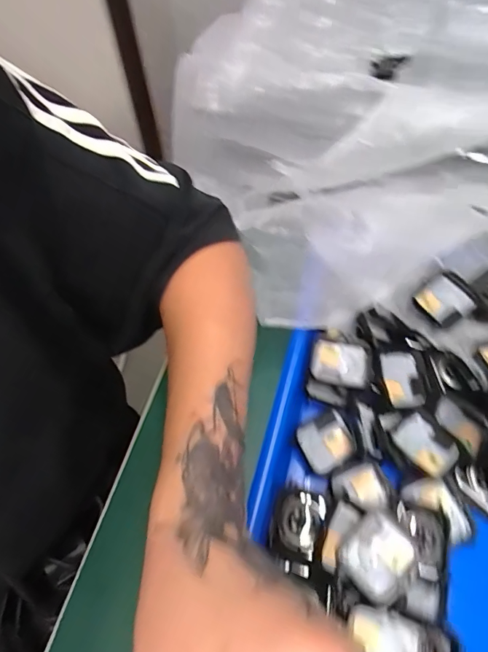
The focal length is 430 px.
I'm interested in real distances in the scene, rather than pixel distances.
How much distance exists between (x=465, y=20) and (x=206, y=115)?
24.0 centimetres

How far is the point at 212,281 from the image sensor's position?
10.94 inches

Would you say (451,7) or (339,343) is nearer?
(339,343)

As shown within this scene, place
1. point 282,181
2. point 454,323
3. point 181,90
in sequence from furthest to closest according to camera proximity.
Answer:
1. point 282,181
2. point 181,90
3. point 454,323

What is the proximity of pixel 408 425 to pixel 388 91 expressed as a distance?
9.58 inches

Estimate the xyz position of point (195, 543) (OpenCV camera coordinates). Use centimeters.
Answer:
(-1.9, 8.7, 17.0)

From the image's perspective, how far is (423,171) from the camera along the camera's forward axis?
0.33m

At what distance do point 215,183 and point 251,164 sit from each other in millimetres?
39

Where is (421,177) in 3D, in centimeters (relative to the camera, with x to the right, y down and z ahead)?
(14.0, -11.7, 33.5)

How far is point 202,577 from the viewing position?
159mm

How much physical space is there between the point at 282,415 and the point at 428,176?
0.22 metres

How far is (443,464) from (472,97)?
0.843 ft

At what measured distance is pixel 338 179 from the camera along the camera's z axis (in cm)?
35.3

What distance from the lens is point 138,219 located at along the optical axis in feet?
0.90

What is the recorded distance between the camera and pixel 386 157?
1.095 ft

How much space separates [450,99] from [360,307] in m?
0.16

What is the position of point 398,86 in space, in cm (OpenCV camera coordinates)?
(11.4, -17.7, 31.5)

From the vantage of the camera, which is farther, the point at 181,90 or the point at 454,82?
the point at 181,90

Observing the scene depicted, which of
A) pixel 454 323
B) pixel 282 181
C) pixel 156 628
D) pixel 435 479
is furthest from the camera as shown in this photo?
pixel 282 181

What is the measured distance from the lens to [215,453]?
20.3 cm

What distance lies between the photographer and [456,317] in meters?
0.31

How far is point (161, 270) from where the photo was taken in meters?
0.30

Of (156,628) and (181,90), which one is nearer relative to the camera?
(156,628)
